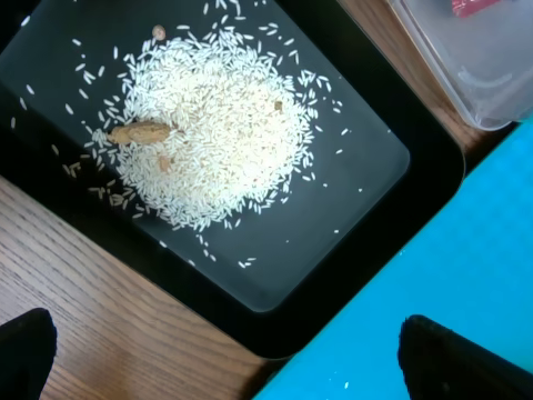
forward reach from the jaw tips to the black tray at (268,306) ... 14.2 centimeters
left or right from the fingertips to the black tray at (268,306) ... right
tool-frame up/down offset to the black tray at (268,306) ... down by 12.2 centimeters
